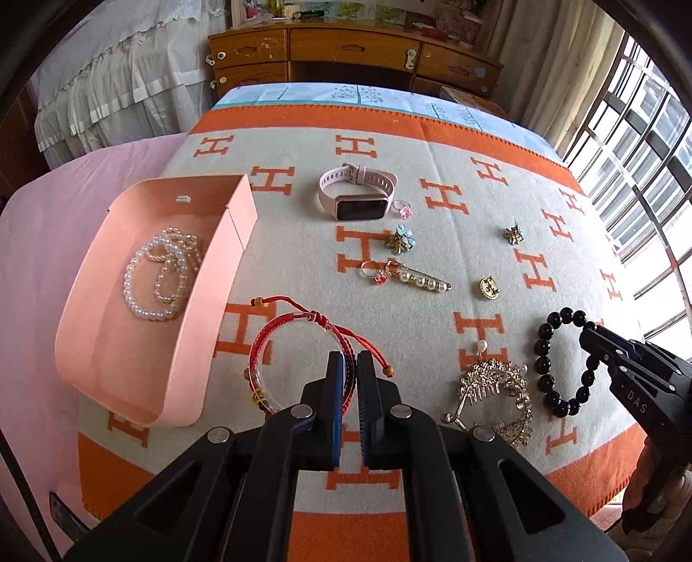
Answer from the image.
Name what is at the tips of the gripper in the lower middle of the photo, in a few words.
a red bracelet
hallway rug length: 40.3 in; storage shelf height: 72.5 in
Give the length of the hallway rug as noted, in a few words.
40.3 in
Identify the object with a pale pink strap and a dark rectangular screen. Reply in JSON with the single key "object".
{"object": "smartwatch"}
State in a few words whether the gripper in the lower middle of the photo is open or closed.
nearly closed
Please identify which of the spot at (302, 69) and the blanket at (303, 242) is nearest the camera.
blanket at (303, 242)
